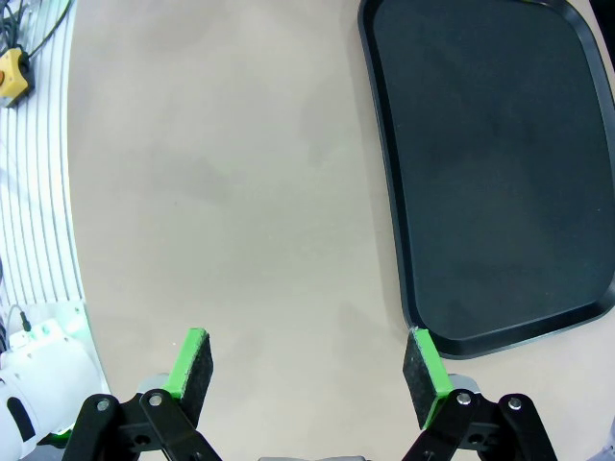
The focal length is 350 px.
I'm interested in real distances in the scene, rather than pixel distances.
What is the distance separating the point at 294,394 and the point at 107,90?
34.2cm

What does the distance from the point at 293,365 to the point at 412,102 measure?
0.25m

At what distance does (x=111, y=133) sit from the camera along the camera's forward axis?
282mm

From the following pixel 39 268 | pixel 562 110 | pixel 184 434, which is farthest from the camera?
pixel 39 268

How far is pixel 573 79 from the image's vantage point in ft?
0.82

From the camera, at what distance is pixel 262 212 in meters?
0.28

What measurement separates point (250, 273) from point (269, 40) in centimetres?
20.3

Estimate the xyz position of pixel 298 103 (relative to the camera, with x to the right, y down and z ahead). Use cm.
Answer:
(-0.9, -11.2, 27.2)

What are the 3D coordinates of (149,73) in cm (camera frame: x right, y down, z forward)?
(-14.9, -15.5, 27.5)

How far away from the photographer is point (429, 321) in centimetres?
28.0

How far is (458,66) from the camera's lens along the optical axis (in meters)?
0.26

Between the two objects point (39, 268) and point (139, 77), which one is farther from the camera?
point (39, 268)

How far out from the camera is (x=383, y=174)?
0.27 metres

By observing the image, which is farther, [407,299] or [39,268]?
[39,268]

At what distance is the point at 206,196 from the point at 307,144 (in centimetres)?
9.5

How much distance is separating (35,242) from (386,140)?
1.786 feet

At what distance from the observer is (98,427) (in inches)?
2.75

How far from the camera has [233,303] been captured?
29.1 cm

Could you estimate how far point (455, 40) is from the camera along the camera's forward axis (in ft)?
0.84

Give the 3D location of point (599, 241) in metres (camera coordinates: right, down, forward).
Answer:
(0.295, 0.003, 0.265)

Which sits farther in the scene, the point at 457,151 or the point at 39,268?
the point at 39,268

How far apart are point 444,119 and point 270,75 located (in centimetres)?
15.1

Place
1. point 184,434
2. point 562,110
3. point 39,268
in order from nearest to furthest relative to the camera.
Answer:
point 184,434 → point 562,110 → point 39,268
